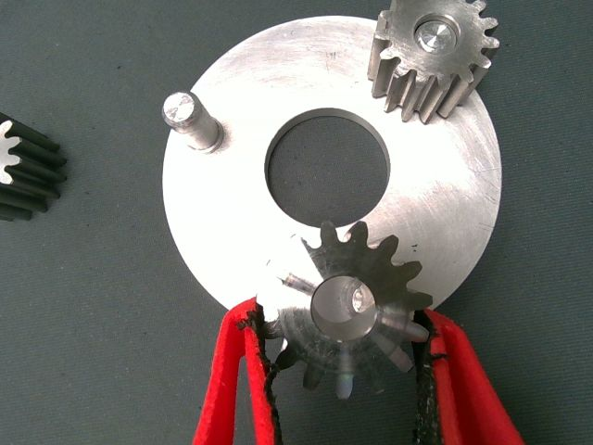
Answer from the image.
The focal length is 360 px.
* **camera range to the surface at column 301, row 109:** 0.15 m.
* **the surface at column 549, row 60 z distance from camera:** 0.15 m.
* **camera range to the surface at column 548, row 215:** 0.14 m.
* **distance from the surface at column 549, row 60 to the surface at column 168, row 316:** 0.19 m.
